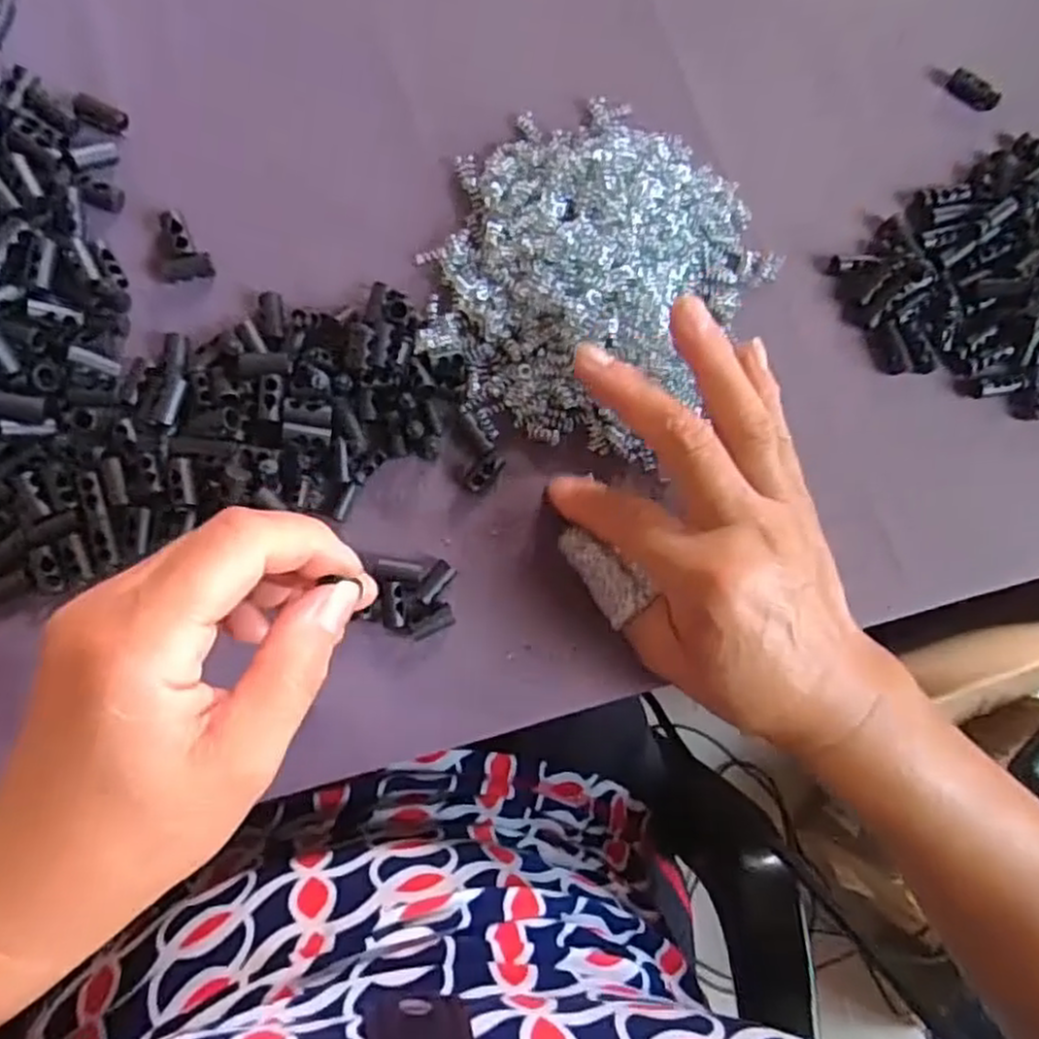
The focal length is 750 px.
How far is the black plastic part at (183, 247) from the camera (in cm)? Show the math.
Edges: (173, 210), (173, 283)
True span ~ 2.9 cm
Span in pixels = 283 - 210 = 73 px
Depth = focal length * true span / span in pixels = 750 * 2.9 / 73 = 29.8 cm
